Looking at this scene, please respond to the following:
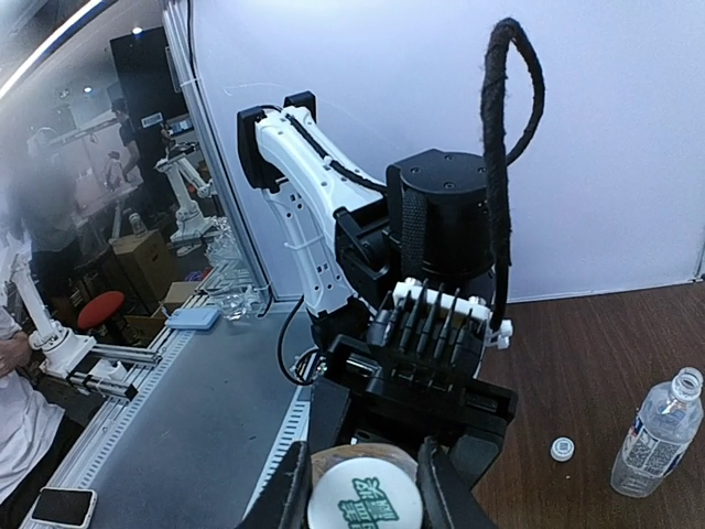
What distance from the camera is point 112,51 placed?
58.9 cm

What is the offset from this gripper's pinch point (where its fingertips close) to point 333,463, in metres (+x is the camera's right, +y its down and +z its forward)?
(-0.008, -0.004, -0.008)

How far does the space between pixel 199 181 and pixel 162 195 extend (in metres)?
2.162

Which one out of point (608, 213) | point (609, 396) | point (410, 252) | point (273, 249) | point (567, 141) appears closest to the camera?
point (410, 252)

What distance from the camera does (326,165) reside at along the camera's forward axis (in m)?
0.329

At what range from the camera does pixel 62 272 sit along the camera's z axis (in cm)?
235.1

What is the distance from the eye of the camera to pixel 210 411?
599 mm

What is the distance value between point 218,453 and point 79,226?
3.053 meters

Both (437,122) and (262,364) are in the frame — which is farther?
(262,364)

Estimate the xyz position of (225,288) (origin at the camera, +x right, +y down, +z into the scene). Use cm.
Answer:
(-35.1, 6.9, 94.9)

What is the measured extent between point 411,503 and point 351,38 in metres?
0.623

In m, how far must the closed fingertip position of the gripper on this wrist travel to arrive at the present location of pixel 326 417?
0.072

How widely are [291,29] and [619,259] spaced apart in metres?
0.755

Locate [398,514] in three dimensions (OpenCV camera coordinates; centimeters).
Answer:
(0.9, 5.9, 7.4)

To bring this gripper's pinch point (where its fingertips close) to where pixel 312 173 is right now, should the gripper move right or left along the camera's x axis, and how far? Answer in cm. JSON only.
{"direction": "left", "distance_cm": 4.2}

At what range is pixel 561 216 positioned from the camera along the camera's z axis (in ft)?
2.022

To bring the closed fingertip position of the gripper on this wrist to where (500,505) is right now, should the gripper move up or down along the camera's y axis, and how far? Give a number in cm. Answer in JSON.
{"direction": "down", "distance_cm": 23.7}

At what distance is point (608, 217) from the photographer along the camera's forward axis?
59.4cm

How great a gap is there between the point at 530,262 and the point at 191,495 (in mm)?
720

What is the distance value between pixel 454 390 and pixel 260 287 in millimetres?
734

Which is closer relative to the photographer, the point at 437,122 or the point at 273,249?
the point at 437,122

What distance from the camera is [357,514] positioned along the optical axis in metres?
0.073

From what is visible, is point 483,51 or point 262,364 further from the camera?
point 262,364

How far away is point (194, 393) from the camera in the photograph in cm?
64.5

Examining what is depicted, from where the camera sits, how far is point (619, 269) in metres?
0.639

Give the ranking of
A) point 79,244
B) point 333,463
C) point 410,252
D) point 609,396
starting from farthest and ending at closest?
point 79,244
point 609,396
point 410,252
point 333,463

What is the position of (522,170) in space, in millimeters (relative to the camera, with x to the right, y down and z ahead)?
(285, -159, 591)
